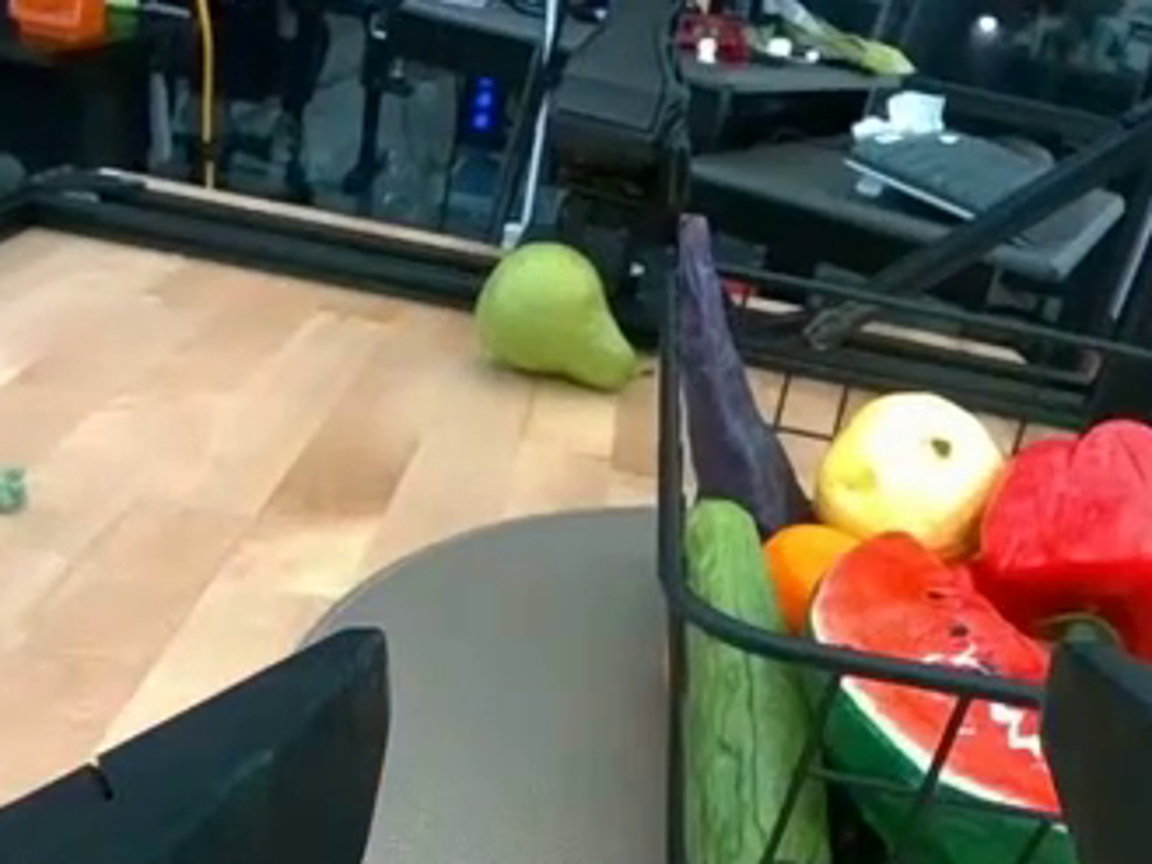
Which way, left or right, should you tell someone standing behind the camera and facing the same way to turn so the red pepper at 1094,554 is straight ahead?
Right.
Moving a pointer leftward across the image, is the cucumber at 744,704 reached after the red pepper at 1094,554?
Yes.
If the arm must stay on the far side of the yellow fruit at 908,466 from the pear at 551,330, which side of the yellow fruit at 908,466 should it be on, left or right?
Right.
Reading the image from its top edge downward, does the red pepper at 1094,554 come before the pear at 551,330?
No.
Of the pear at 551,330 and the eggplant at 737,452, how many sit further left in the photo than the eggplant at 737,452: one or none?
One.
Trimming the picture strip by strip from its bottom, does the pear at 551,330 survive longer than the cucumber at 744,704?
Yes.
